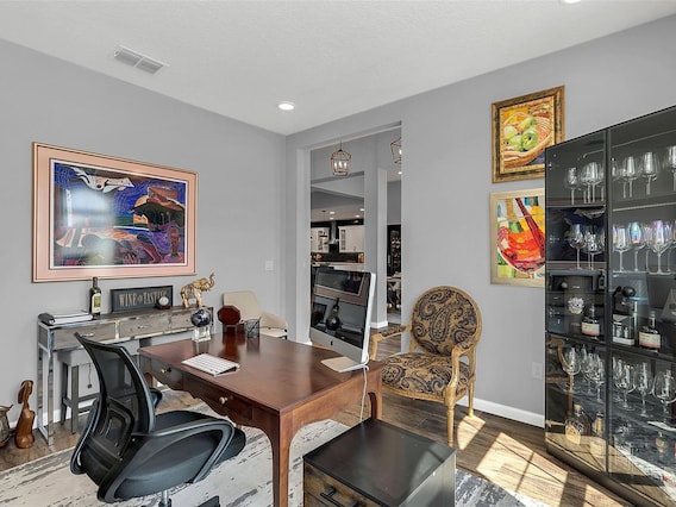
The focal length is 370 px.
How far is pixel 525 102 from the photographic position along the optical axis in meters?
2.89

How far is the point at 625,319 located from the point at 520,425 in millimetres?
1251

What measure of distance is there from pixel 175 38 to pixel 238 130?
1.70 m

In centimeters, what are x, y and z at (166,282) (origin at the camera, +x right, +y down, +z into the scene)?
(-172, 29, 375)

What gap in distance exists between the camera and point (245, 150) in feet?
14.6

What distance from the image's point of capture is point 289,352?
2254mm

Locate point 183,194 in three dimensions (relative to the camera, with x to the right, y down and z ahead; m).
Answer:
(-1.59, -0.61, 3.86)

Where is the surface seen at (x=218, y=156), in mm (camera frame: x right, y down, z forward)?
(-1341, -1092, 4183)

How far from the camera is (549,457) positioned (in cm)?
237

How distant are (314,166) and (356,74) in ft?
12.2

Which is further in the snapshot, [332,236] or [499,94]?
[332,236]

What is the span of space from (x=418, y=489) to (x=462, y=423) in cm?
180

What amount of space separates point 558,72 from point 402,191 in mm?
1594

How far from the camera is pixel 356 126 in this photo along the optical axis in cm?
412

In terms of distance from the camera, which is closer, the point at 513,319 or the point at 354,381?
the point at 354,381

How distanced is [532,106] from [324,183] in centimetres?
499

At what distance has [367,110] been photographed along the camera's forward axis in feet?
13.1

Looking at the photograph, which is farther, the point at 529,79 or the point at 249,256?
the point at 249,256

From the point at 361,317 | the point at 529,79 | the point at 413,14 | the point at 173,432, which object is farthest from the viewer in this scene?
the point at 529,79

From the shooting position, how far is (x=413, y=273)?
11.7ft

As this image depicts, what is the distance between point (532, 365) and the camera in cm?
285

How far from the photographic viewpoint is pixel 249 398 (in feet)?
5.11

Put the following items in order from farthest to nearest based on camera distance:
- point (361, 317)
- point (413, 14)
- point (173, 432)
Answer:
1. point (413, 14)
2. point (361, 317)
3. point (173, 432)
